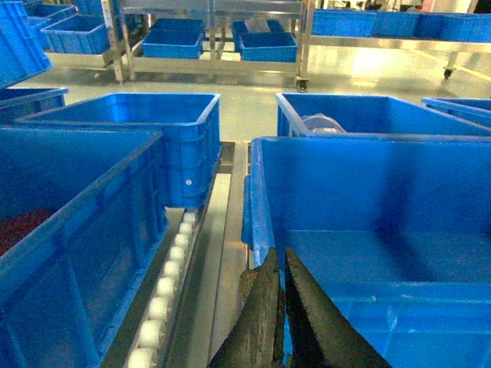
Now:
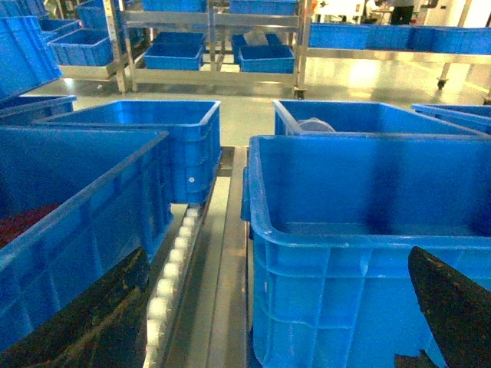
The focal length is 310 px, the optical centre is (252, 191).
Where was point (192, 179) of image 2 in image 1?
[189, 182]
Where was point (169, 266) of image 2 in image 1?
[164, 281]
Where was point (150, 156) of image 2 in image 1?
[142, 160]
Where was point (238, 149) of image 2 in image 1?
[238, 144]
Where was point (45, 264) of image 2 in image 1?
[3, 314]
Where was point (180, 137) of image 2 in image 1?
[176, 137]
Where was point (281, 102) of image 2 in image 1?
[284, 95]
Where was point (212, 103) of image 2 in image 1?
[212, 96]
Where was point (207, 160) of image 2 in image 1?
[205, 160]
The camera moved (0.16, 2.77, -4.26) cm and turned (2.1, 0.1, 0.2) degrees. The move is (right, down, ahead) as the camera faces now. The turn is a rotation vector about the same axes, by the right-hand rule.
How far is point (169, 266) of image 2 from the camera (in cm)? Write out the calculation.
Match in image 1: (164, 281)
Lens distortion: small
Without the rotation = (164, 281) rotated by (-2.1, -0.1, -0.2) degrees = (163, 294)
Shift in y = 294 - 266 = 28 px
Pixels from centre = 294 - 191 = 103 px
Depth = (focal length × move down - pixels from centre × move ahead) / shift = (310 × 2.77 - 103 × (-4.26)) / 28 = (858.7 - (-438.78)) / 28 = 1297.48 / 28 = 46.3 cm
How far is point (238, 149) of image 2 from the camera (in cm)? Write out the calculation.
Match in image 1: (238, 144)
Lens distortion: small
Without the rotation = (238, 144) rotated by (-2.1, -0.1, -0.2) degrees = (237, 156)
Shift in y = 156 - 149 = 7 px, too small to triangulate
Depth ≈ 98.7 cm
